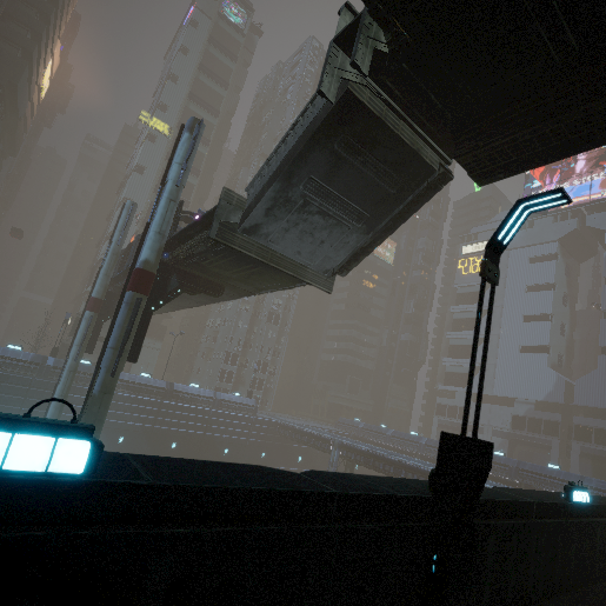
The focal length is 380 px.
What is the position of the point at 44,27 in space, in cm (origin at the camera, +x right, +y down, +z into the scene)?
(-3328, -3547, 5294)

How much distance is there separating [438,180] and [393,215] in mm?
1943

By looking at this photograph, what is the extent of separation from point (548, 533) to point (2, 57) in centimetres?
6913

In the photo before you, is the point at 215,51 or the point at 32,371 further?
the point at 215,51

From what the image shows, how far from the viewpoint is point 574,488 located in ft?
30.1

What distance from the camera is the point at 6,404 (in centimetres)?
3579

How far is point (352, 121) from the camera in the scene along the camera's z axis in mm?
11112

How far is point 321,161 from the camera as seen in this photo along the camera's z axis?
39.2 ft

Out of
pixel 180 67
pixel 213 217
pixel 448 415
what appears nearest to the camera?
pixel 213 217

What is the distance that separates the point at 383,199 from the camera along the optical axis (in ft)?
43.4

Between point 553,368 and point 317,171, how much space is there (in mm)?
70153

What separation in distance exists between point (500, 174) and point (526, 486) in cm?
3949

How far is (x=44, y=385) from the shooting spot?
37463 mm

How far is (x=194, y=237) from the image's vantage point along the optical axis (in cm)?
1659

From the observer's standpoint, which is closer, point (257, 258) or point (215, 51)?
point (257, 258)

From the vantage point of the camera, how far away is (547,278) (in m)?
67.6

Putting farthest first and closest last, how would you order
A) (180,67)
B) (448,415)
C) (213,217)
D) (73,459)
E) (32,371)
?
(448,415)
(180,67)
(32,371)
(213,217)
(73,459)

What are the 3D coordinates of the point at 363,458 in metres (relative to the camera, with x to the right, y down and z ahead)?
(6.10, 15.76, 37.12)

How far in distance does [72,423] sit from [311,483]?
298cm

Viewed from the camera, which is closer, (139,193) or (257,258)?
(257,258)

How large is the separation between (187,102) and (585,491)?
73.6 meters

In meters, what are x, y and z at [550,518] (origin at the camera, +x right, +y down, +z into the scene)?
(5.79, 5.05, 8.22)

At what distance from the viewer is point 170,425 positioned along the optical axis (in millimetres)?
43561
